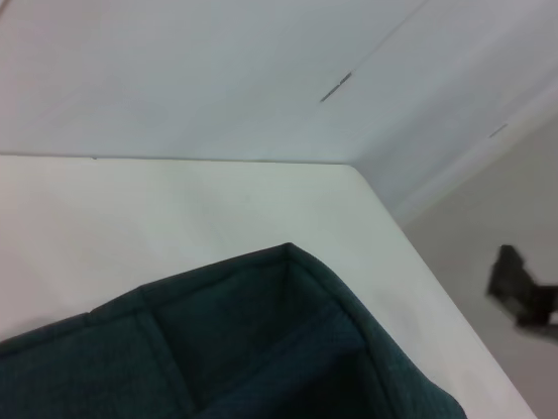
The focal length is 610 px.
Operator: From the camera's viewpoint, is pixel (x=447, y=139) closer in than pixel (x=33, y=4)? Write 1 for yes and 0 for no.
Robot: 0
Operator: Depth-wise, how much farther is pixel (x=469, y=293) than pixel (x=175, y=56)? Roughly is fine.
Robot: 105 cm
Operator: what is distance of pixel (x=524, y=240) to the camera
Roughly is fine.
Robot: 142 cm
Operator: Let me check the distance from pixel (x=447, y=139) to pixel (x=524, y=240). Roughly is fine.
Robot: 49 cm
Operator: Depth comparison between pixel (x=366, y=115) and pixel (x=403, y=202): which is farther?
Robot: Pixel (x=403, y=202)
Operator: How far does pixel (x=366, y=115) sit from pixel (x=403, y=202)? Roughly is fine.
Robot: 60 cm
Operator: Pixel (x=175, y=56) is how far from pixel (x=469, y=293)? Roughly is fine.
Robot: 121 cm
